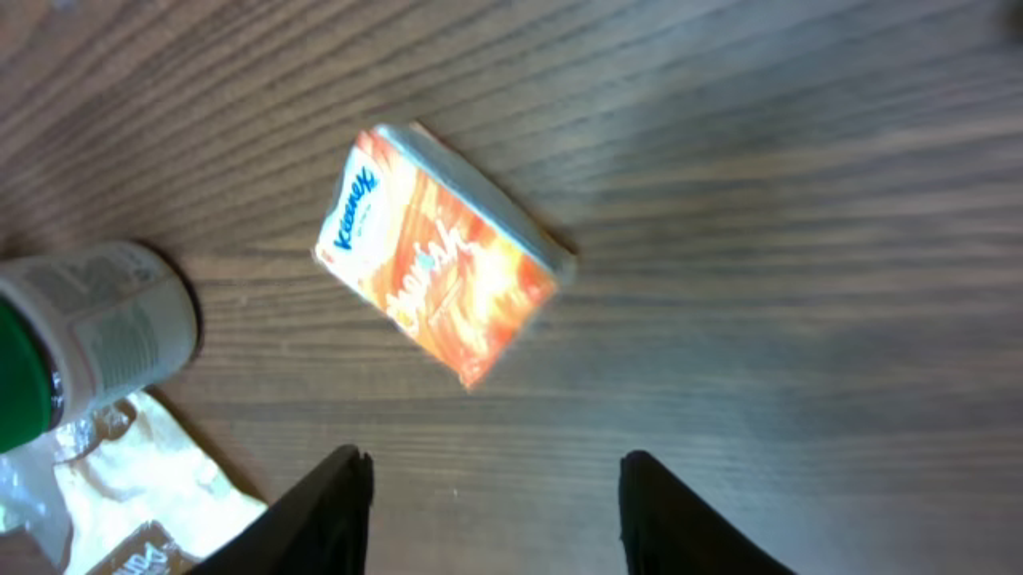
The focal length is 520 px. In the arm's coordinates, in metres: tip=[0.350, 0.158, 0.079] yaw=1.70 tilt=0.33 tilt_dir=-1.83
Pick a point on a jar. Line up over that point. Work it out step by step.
Jar: at (98, 309)
Where the gripper would land: (588, 313)
Offset right in the image ~ -0.181 m
Offset up in the image ~ -0.006 m
Image right, in the arm's axes = (cos(yaw), sin(yaw)) = (cos(1.70), sin(1.70)) = (-0.129, 0.992)
Image up, in the arm's axes = (-sin(yaw), cos(yaw)) = (-0.992, -0.129)
Move = offset right * image right + offset up * image up = -0.181 * (-0.129, 0.992) + (-0.006) * (-0.992, -0.129) = (0.029, -0.179) m
New position = tip + move = (0.350, 0.158) + (0.029, -0.179) = (0.379, -0.021) m
Length of the move = sqrt(0.029**2 + (-0.179)**2) = 0.181 m
Lined up to begin with (within 0.02 m)? 0.181 >= 0.02, so no
